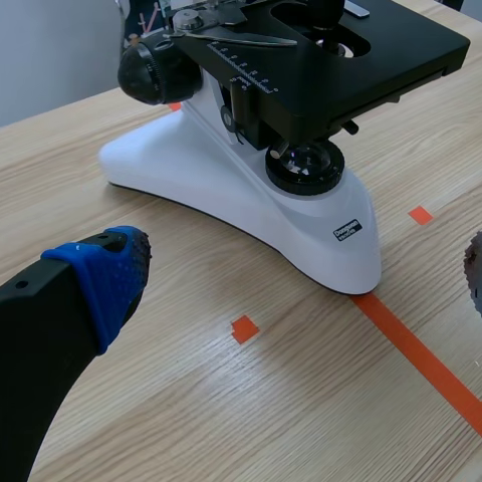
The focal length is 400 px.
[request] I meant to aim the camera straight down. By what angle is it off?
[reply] 38°.
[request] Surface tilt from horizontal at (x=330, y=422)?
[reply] 0°.
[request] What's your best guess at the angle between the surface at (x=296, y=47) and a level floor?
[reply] 5°.
